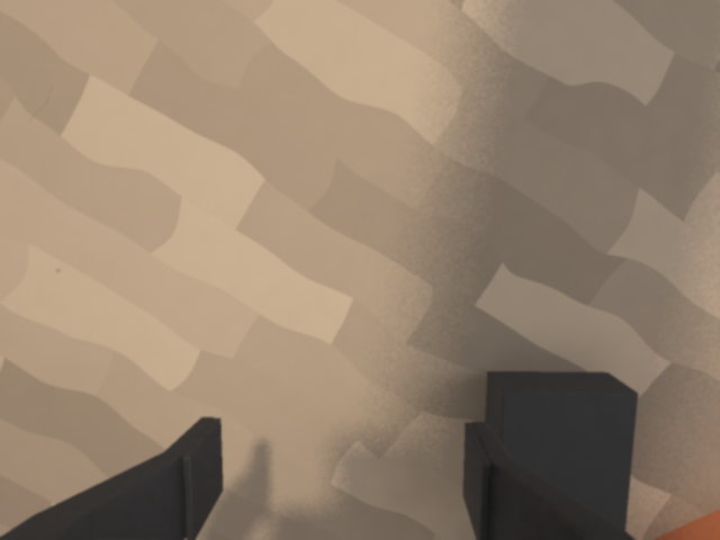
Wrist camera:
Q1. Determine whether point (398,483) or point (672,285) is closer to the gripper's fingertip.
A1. point (398,483)

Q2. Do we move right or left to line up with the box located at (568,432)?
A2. right

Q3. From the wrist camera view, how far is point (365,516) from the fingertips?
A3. approx. 113 mm

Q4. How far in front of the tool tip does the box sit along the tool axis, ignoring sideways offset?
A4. approx. 58 mm

